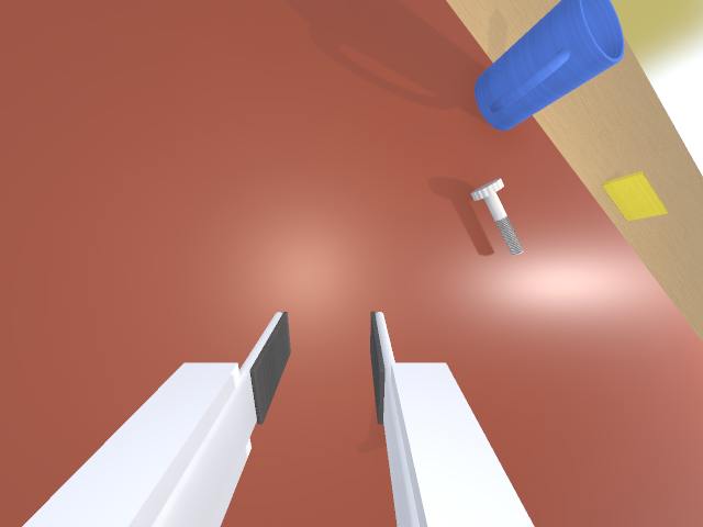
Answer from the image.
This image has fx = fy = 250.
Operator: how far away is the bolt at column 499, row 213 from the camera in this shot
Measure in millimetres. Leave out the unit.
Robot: 245
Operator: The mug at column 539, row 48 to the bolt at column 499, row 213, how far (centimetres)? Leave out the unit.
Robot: 14.5
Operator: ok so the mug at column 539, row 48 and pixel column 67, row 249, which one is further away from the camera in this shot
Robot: mug at column 539, row 48
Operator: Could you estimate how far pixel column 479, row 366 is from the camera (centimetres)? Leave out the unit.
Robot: 23.7
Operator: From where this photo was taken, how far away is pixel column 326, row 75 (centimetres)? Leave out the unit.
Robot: 20.5
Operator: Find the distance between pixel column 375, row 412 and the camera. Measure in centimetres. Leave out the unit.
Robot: 18.9
